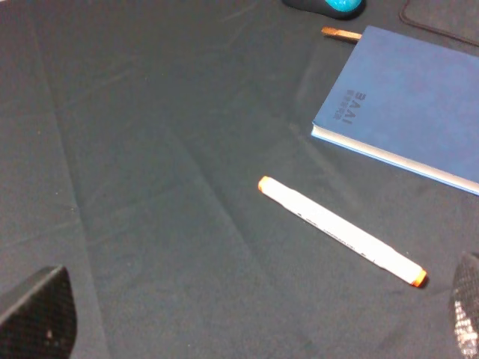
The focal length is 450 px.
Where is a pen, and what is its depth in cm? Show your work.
Position in the image: (340, 232)
Edges: (336, 240), (348, 221)
Apparent size = √((348 - 336)² + (240 - 221)²) = 22 px
Physical size ≈ 1.8 cm
Distance = focal length × physical size / apparent size = 450 × 1.8 / 22 = 36.8 cm
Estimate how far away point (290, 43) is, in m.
0.530
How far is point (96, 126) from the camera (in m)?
0.473
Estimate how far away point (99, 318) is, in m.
0.106
